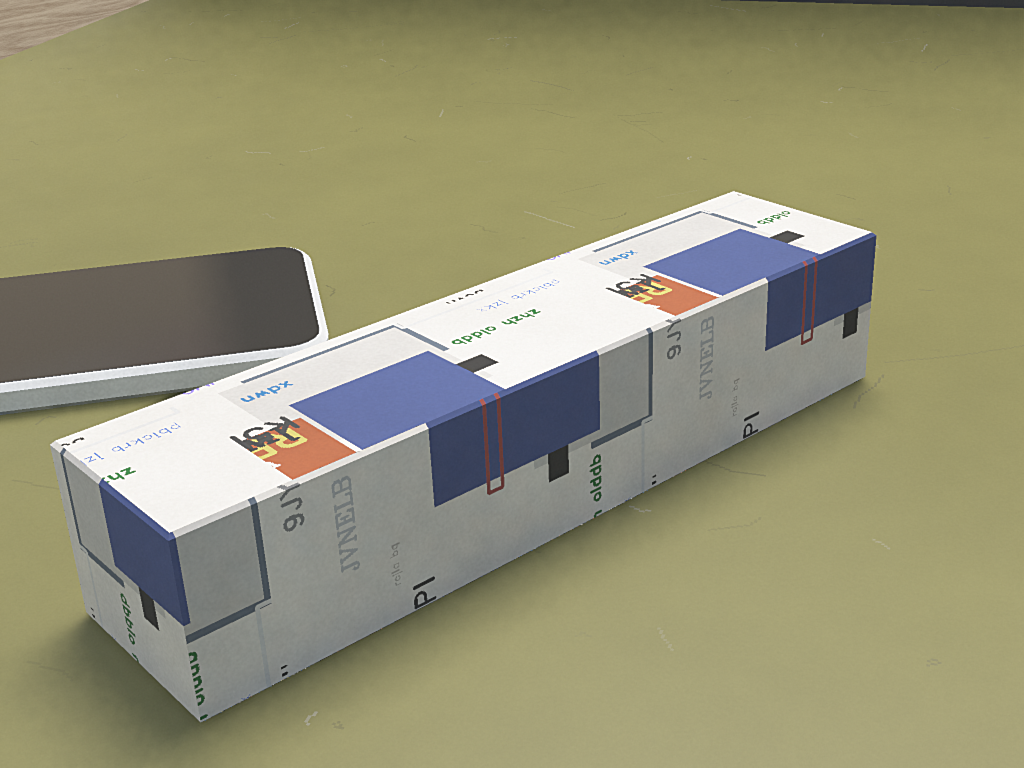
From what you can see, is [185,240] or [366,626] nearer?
[366,626]

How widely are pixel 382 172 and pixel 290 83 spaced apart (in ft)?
0.441

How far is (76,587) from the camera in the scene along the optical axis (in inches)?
10.67

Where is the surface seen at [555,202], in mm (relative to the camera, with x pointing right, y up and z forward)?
(14, 58, 454)

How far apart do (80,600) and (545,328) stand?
0.103 meters

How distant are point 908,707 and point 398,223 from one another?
25.7 centimetres

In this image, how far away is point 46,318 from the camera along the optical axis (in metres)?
0.367

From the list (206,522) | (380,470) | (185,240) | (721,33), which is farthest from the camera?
(721,33)

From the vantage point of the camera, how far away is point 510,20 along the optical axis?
2.269ft

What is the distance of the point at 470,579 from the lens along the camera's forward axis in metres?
0.266

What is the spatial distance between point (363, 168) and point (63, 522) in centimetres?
23.0

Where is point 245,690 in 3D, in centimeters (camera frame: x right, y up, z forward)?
(-4.5, -5.1, 23.7)

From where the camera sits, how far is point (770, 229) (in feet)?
1.057

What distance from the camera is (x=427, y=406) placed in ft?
0.825

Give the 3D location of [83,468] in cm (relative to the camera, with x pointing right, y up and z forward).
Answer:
(-7.2, -1.4, 23.7)

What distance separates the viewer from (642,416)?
0.284 m

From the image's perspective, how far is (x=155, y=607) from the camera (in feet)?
0.760

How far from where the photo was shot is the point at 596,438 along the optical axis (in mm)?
277

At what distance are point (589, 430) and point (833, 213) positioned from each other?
0.191 m

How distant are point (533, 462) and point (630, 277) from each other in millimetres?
55

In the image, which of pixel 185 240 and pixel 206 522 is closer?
pixel 206 522

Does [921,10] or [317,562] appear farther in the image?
[921,10]

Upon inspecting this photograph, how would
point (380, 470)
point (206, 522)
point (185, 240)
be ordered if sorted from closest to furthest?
point (206, 522), point (380, 470), point (185, 240)
